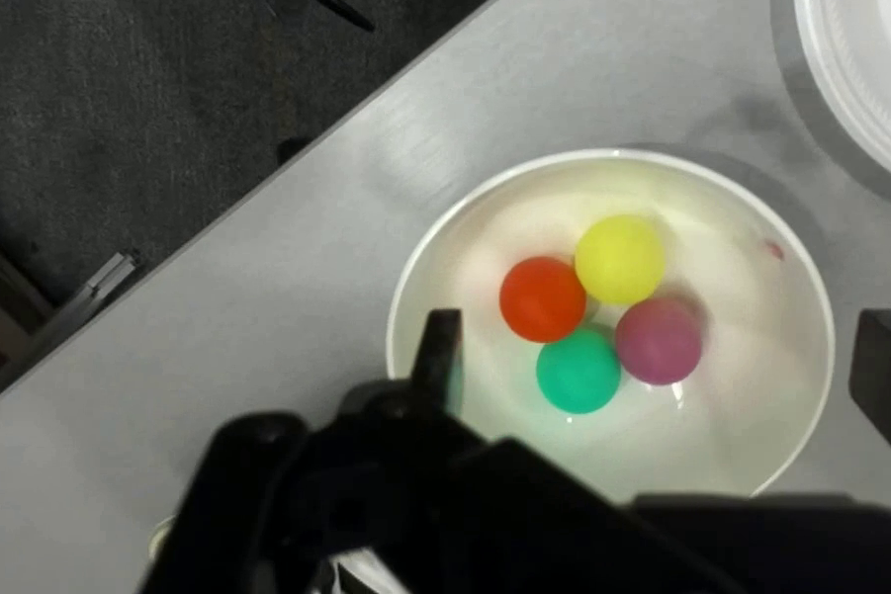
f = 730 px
<question>Sorting the image centre and the purple ball seen at (658, 328) by x ascending, which comes first, the centre or the object?
[1] the object [2] the centre</question>
<answer>2</answer>
<question>Would lifting the yellow ball seen at (618, 259) straight up in the picture leave it on the left side of the image?
[1] no [2] yes</question>
<answer>1</answer>
